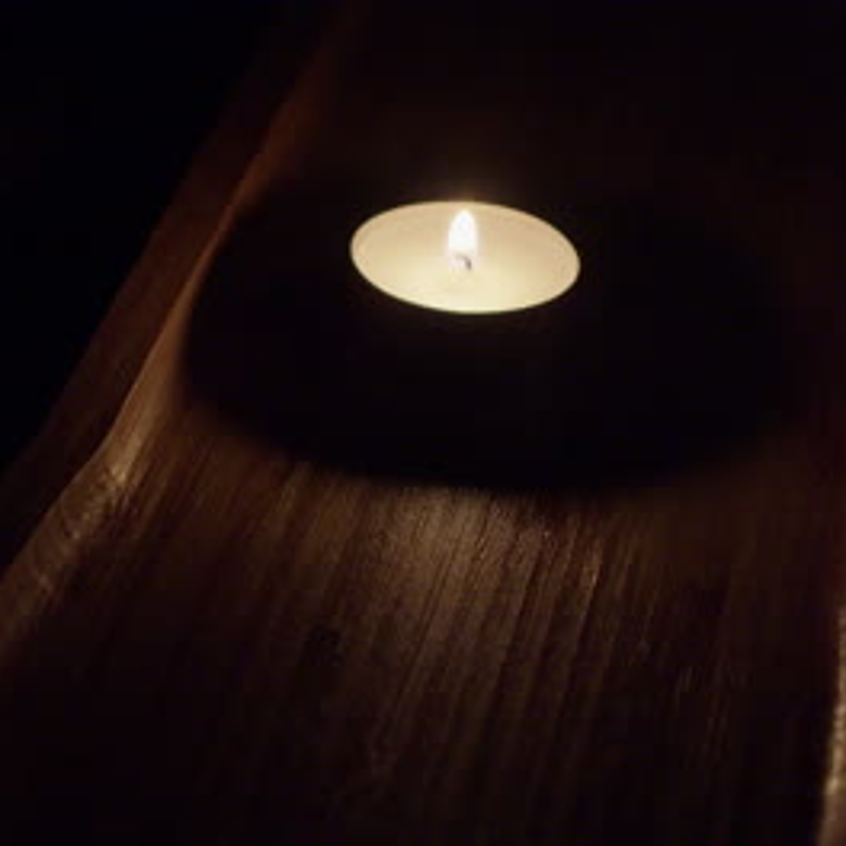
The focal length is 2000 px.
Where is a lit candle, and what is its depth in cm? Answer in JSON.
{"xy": [463, 257], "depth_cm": 32.6}
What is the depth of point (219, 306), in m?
0.325
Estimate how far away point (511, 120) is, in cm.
38.2
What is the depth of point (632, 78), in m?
0.394
